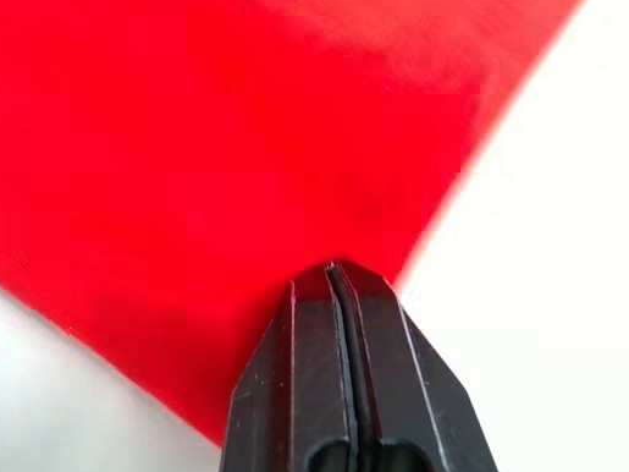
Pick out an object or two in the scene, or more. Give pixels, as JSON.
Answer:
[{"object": "t-shirt", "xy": [219, 121]}]

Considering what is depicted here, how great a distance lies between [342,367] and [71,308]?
0.058 m

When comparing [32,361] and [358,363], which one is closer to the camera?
[358,363]

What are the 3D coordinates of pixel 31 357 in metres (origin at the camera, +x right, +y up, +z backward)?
(-0.055, -0.024, -0.091)

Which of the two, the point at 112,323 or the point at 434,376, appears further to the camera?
the point at 112,323

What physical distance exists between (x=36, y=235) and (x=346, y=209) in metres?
0.061

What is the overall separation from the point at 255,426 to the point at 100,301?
0.048m

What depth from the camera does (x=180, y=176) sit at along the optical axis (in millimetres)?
93

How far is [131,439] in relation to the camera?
0.090 meters

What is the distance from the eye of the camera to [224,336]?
90 mm

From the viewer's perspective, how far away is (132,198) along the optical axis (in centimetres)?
9.2

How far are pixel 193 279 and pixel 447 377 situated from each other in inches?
1.98

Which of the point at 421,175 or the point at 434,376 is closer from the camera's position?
the point at 434,376

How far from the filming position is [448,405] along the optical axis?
61 millimetres

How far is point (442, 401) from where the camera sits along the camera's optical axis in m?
0.062

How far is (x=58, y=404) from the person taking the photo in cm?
9.1

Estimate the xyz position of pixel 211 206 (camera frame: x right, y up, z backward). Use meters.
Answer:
(-0.020, 0.006, -0.093)

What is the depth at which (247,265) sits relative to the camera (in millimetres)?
93
